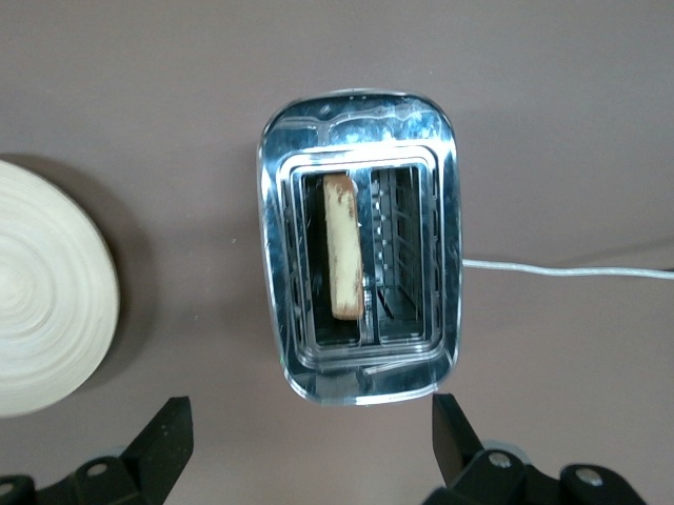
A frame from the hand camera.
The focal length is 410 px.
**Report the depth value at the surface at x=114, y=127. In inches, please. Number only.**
18.1

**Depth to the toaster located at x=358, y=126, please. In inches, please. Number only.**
11.6

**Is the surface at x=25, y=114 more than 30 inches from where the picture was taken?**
nope

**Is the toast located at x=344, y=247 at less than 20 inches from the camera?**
yep

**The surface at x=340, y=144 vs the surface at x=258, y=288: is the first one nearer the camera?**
yep

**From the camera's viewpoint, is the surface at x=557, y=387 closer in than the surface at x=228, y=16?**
nope

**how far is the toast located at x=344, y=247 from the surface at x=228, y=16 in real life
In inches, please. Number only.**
12.8

